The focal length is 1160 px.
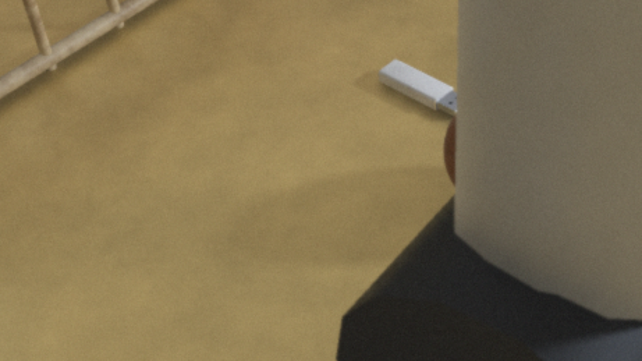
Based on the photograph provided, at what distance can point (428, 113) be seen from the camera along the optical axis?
1.954 feet

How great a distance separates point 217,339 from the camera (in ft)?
1.65

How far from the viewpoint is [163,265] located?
537 mm

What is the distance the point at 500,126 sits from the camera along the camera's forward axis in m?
0.28

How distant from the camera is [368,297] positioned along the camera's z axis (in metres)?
0.34
